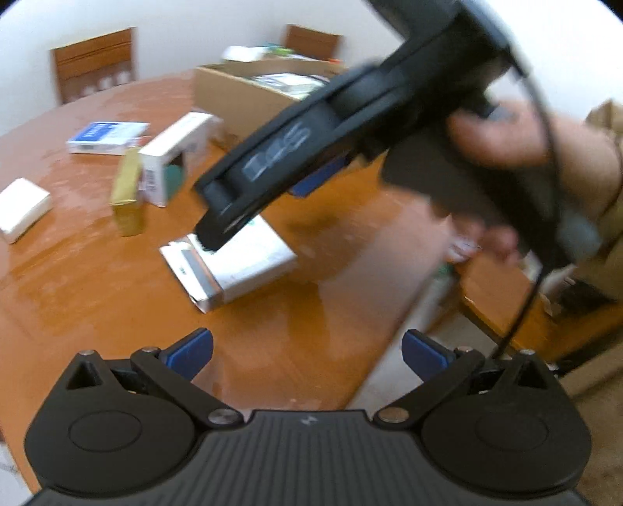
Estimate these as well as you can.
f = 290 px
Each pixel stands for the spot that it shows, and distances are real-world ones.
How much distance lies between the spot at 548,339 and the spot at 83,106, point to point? 1.511 meters.
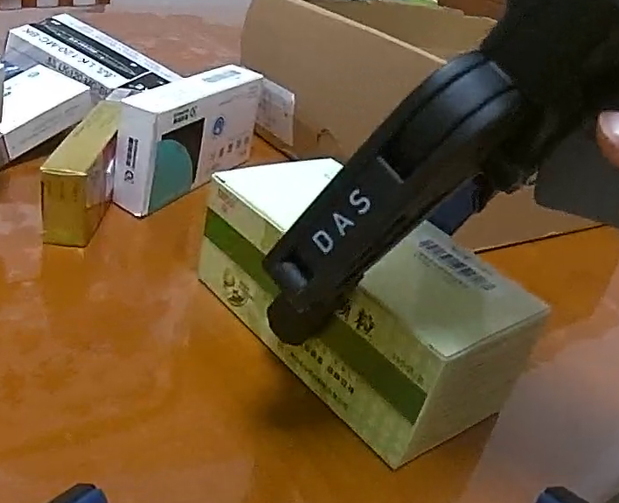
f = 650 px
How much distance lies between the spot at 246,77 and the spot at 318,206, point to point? 0.244 meters.
